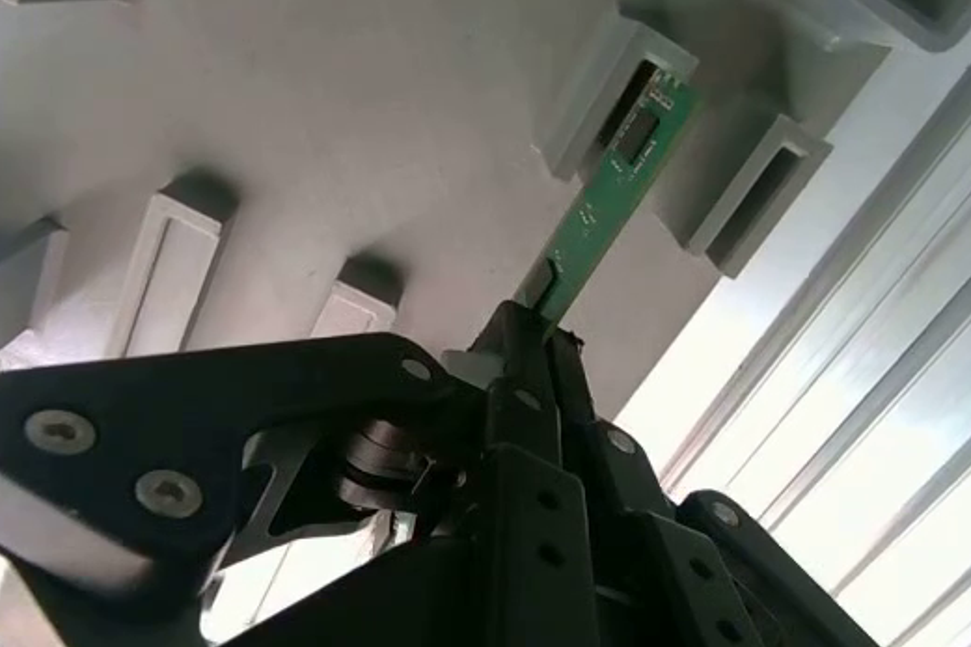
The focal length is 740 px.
physical length of the green board ... 0.054 m
the green board z-depth ... 0.151 m
